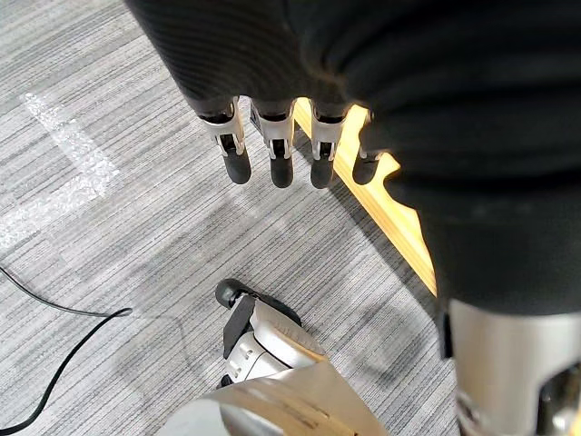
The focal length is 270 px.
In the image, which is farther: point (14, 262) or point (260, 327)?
point (14, 262)

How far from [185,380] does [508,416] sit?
59.2 centimetres

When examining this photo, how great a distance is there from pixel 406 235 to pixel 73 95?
72.7 cm

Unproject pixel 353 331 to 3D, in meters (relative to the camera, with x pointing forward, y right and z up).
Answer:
(0.570, 0.115, -0.219)

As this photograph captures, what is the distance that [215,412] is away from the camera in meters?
0.124

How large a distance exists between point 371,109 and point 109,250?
0.628m

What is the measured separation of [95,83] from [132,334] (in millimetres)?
538

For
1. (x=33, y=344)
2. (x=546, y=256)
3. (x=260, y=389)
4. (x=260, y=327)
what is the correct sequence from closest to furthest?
(x=546, y=256) → (x=260, y=389) → (x=260, y=327) → (x=33, y=344)

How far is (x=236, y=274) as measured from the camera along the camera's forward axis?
0.568 m

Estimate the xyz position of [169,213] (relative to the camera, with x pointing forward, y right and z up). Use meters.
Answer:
(0.574, -0.267, 0.026)

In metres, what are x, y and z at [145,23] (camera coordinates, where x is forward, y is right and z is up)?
(0.062, -0.034, 0.045)

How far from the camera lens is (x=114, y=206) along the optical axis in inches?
22.20

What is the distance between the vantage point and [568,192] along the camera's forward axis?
0.043m

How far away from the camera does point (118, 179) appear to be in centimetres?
57.4

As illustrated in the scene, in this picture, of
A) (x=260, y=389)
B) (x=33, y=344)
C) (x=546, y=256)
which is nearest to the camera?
(x=546, y=256)

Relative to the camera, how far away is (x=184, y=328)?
542 millimetres

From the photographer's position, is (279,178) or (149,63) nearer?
(279,178)

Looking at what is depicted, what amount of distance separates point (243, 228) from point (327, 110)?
48.4 centimetres

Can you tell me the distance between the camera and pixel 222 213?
584 millimetres

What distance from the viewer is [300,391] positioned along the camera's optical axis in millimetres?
176

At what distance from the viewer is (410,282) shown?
0.607 m

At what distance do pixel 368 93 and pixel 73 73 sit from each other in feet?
2.617

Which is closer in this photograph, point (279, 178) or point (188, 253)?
point (279, 178)
